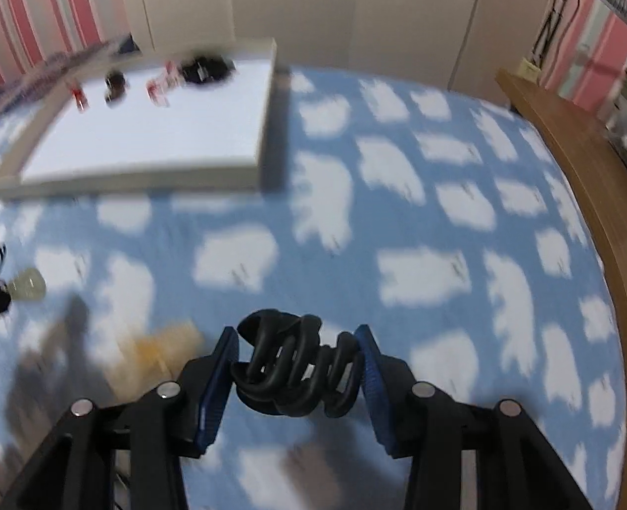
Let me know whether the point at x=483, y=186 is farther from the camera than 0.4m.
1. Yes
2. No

2.

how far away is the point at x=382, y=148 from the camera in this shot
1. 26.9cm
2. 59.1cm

1.

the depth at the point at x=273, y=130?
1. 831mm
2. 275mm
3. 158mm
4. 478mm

2.

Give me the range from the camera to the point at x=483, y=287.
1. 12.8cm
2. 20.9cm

2.

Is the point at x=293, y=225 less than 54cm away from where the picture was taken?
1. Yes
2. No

1.

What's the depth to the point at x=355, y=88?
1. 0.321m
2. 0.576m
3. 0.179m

1.

